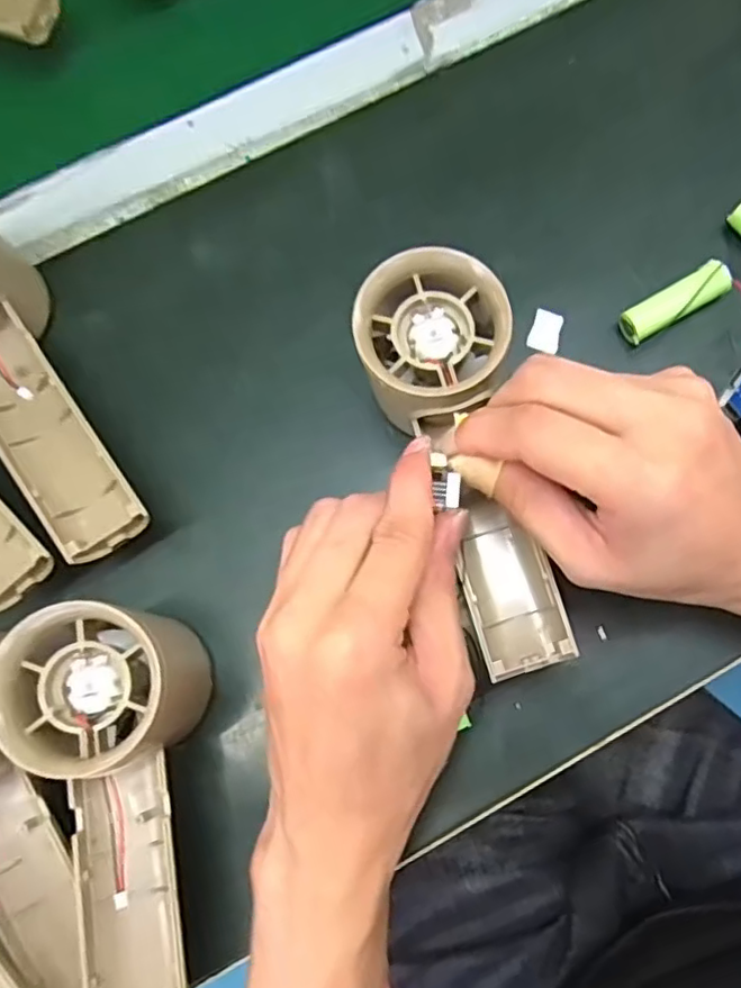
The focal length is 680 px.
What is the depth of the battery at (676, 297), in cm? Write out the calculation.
Endpoints: (621, 335), (729, 270)
Actual span ≈ 5.5 cm
Span in pixels = √((729 − 621)² + (335 − 270)²) = 126 px
Distance from the camera = focal length × actual span ÷ span in pixels = 680 × 5.5 ÷ 126 = 29.7 cm
